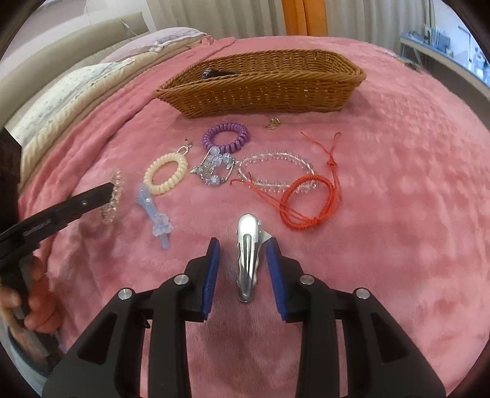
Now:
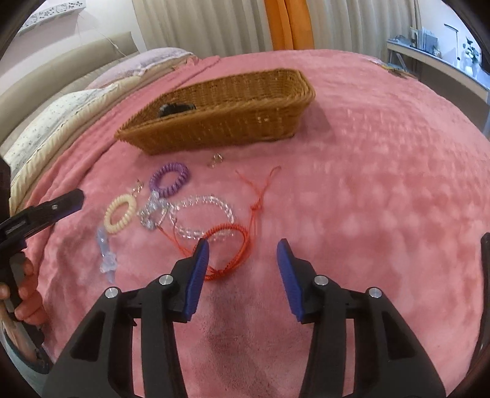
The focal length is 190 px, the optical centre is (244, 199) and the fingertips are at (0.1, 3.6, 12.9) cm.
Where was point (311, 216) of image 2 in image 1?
[376, 175]
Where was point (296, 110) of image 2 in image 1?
[352, 86]
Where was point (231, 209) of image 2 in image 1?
[308, 164]
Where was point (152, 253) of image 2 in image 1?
[223, 209]
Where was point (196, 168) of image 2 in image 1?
[253, 129]
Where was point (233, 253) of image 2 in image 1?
[321, 202]
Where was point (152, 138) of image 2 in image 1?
[200, 98]
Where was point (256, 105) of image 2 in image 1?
[318, 76]
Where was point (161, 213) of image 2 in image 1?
[226, 168]
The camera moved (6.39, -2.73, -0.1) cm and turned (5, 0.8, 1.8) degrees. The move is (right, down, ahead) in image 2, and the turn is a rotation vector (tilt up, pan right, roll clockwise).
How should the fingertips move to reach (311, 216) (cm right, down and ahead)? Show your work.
Match in image 1: (376, 175)
Lens distortion: too large to triangulate
Depth by eye ≈ 14.4 cm
Right of the camera ≈ 5.4 cm
Down from the camera ≈ 1.4 cm
From the fingertips = (right, down, depth) - fingertips = (5.4, 1.4, 14.4) - (0.1, 3.6, 12.9) = (5.3, -2.2, 1.5) cm
Is that point where the fingertips would close? no
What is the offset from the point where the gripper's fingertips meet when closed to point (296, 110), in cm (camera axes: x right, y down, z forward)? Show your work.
Match in image 1: (352, 86)
Lens distortion: too large to triangulate
Depth by eye ≈ 17.6 cm
Right of the camera ≈ 5.4 cm
Down from the camera ≈ -9.2 cm
From the fingertips = (right, down, depth) - fingertips = (5.4, -9.2, 17.6) - (0.1, 3.6, 12.9) = (5.3, -12.8, 4.7) cm
Is that point where the fingertips would close? no
